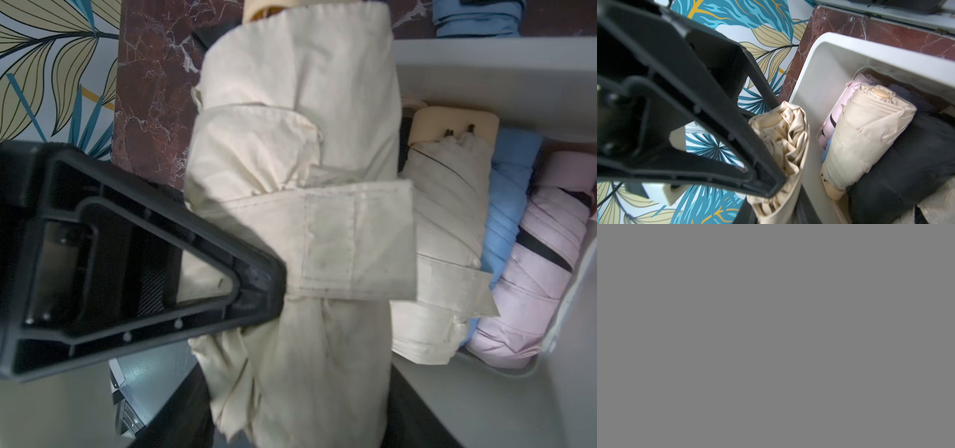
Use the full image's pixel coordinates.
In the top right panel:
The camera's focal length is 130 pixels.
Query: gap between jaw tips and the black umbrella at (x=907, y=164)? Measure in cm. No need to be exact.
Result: About 13 centimeters.
